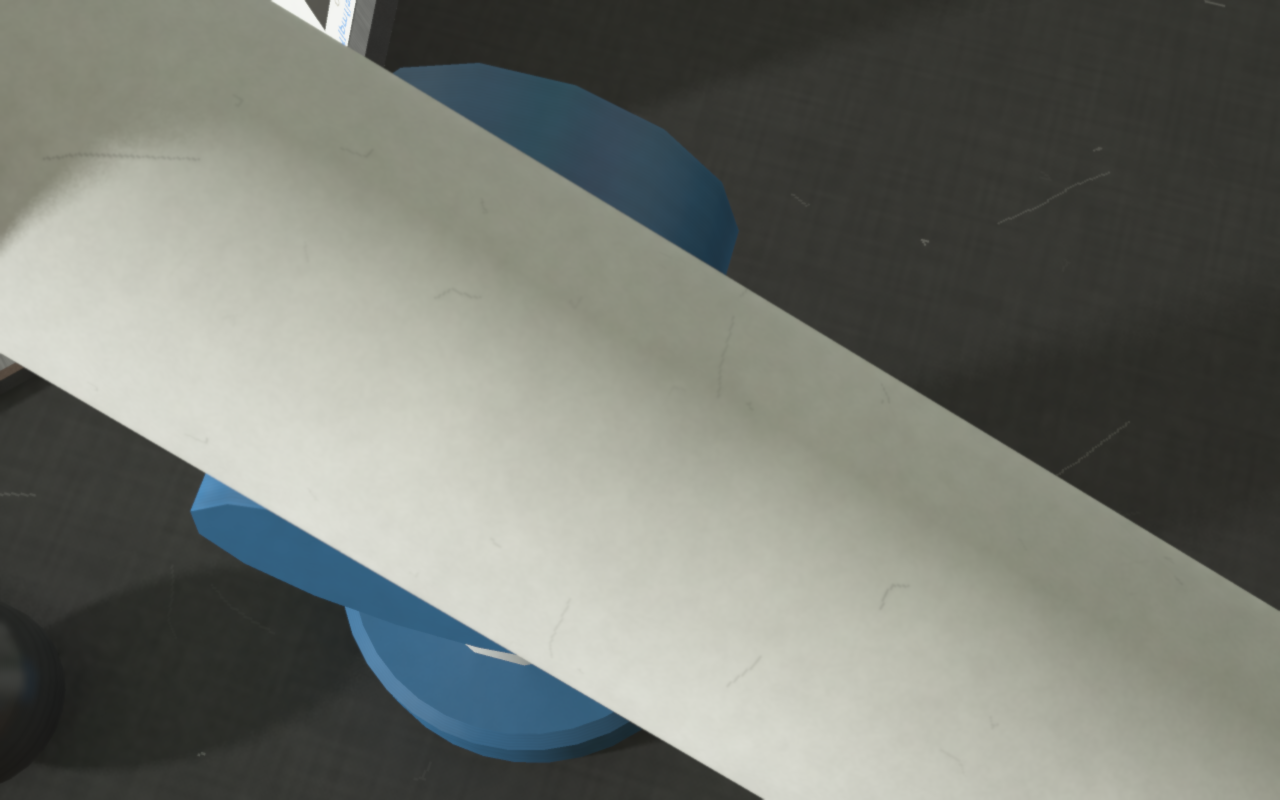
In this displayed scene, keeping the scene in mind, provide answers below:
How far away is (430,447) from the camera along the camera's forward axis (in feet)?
0.65

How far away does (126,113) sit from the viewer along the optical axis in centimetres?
19.5

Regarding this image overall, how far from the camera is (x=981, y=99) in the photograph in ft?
1.74

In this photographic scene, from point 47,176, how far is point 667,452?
8.9 cm

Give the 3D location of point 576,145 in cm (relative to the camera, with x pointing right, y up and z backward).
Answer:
(-1.2, 4.8, -28.0)

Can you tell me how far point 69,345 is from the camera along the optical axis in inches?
8.02

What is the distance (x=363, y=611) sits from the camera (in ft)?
1.08

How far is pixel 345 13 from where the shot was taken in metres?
0.45

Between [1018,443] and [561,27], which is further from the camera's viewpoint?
[561,27]

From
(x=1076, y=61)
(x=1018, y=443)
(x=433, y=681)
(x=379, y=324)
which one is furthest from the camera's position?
(x=1076, y=61)

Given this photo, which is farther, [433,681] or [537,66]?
[537,66]

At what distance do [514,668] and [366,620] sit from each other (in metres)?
0.05

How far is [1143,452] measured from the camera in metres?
0.48

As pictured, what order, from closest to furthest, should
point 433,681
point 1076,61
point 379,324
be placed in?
point 379,324
point 433,681
point 1076,61

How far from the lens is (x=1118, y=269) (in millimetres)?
506

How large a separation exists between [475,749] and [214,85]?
0.915 feet

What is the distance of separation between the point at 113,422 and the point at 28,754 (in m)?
0.12

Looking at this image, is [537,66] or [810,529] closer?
[810,529]

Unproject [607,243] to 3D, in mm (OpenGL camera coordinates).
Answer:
(-5, 22, -211)

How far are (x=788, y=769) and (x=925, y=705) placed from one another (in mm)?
22

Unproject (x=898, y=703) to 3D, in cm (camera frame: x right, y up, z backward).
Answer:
(3.5, -4.1, -20.2)

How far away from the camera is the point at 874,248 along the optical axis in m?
0.51
